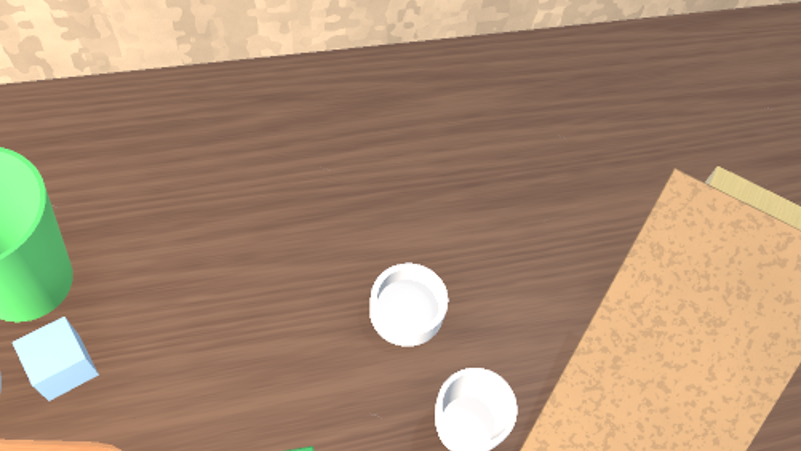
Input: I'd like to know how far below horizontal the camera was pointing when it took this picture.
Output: 61 deg
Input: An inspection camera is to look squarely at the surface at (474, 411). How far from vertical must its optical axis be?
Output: 0 deg
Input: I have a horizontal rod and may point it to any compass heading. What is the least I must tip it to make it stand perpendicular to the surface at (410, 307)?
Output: 90 deg
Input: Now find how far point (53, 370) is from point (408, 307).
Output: 0.23 m
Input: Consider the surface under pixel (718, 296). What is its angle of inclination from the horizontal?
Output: 41 deg
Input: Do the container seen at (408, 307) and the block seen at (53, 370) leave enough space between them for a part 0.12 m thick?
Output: yes
